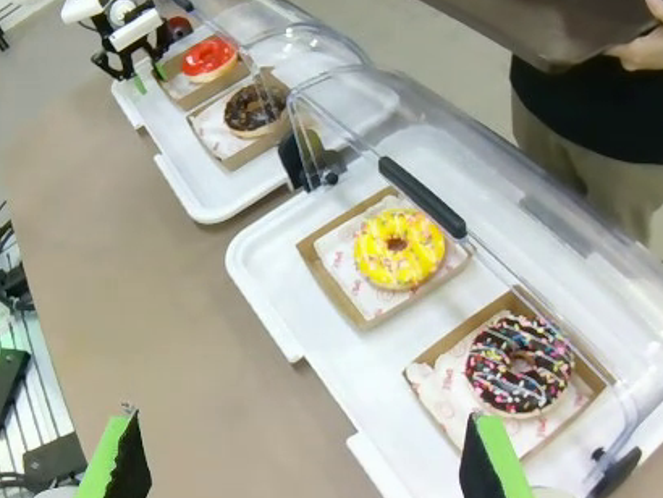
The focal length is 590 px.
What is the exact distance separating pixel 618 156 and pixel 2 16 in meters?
4.111

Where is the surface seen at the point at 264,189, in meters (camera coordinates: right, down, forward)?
(-0.080, -0.071, 0.696)

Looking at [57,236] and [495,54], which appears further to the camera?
[495,54]

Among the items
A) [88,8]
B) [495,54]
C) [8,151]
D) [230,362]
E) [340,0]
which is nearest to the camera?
[230,362]

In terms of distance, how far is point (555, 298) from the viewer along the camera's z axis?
353mm

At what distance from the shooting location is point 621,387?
1.035ft

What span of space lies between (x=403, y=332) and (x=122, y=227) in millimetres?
414

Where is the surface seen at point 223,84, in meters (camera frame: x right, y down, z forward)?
(-0.164, -0.256, 0.878)

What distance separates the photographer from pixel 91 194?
814 mm

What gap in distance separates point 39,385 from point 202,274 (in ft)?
1.236

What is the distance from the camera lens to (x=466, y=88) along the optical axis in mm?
2050

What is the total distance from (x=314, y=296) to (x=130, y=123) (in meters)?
0.491

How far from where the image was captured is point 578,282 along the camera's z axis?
361mm

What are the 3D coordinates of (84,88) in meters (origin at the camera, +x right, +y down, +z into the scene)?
(-0.462, -0.309, 1.015)

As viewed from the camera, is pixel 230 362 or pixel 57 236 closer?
pixel 230 362

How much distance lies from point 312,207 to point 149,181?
272 millimetres

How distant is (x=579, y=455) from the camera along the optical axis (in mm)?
434

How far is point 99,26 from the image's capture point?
2.520ft

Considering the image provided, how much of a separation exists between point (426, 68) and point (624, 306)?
1.967 meters

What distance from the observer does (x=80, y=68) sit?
2.837m

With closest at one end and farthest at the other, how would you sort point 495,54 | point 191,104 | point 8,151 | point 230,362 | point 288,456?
1. point 288,456
2. point 230,362
3. point 191,104
4. point 8,151
5. point 495,54

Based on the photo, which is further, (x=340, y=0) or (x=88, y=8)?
(x=340, y=0)

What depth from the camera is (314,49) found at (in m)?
0.600
